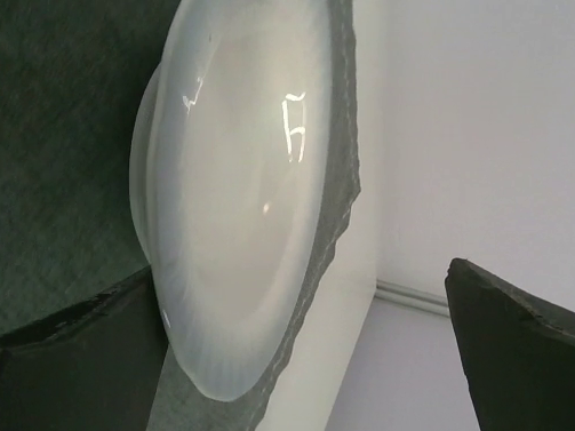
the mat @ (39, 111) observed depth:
14.7 cm
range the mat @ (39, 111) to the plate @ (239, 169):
10.1 cm
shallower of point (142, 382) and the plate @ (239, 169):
point (142, 382)
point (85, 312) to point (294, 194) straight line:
18.6 cm
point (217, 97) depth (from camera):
20.4 cm
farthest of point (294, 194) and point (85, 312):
point (294, 194)
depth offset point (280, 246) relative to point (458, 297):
13.8 cm
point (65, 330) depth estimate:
8.9 cm
